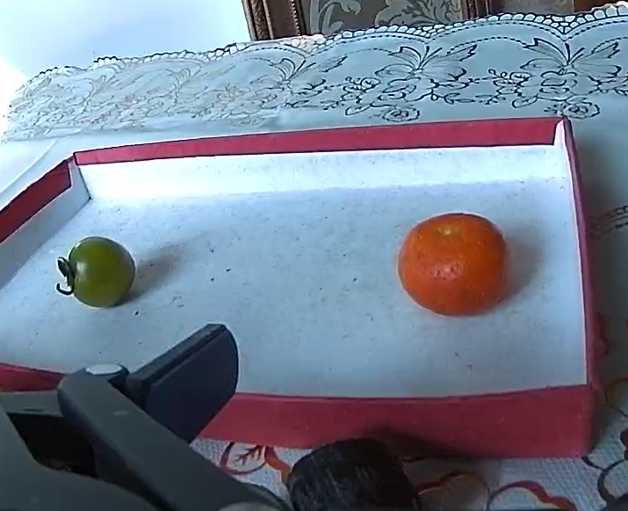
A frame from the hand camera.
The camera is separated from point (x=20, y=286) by 352 mm.
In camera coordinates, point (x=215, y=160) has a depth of 383 mm.
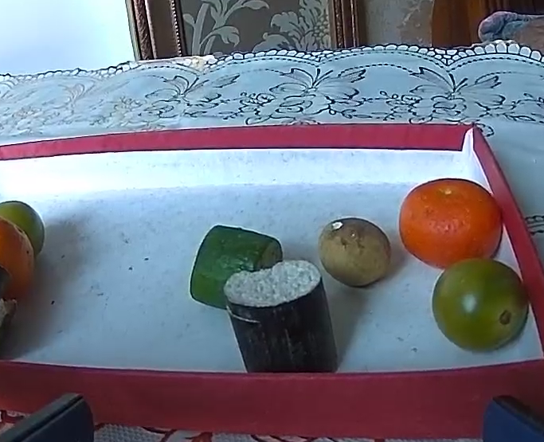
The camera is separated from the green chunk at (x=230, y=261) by 220 mm.
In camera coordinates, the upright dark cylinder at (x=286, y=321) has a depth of 184 mm.
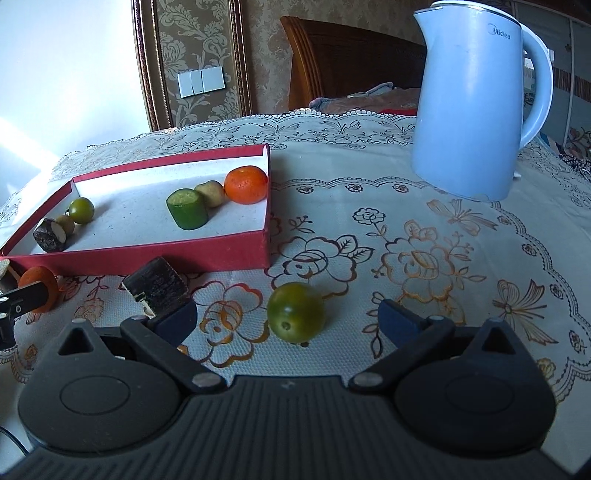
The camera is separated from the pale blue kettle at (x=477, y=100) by 215 mm.
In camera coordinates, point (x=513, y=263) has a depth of 175 mm.
